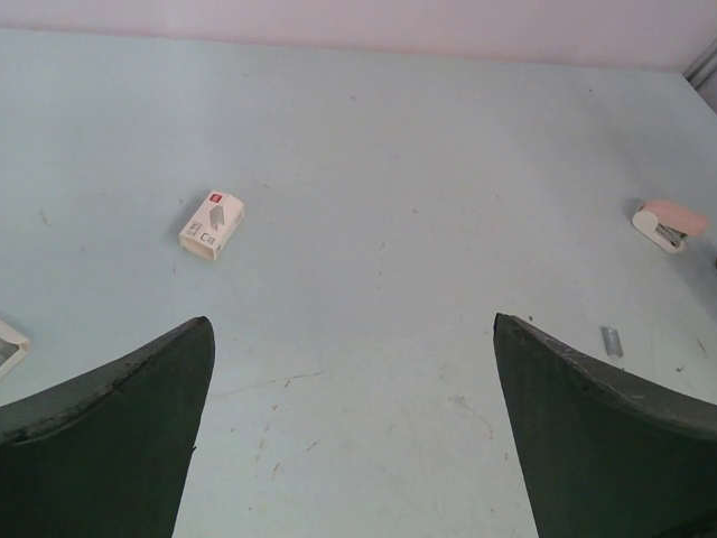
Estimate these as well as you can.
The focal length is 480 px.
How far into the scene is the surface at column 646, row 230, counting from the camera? 54.1 centimetres
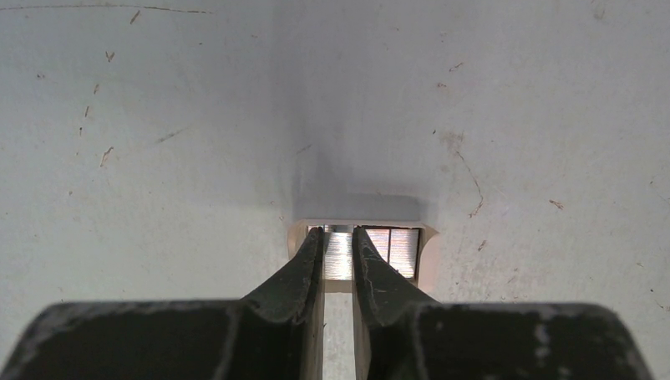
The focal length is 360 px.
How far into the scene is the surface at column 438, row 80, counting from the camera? 14.4 centimetres
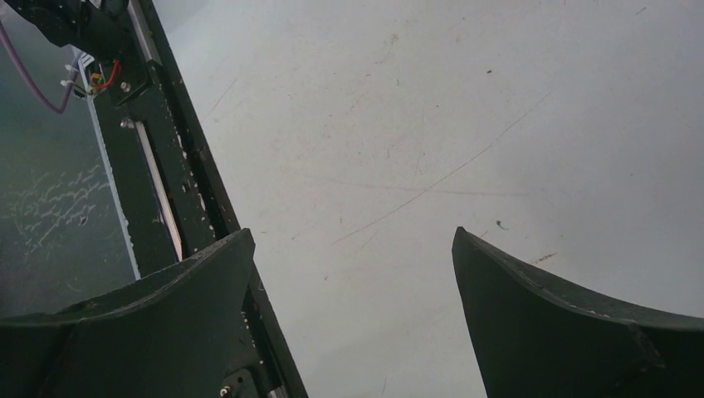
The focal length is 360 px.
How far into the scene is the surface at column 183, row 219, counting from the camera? 45.0 centimetres
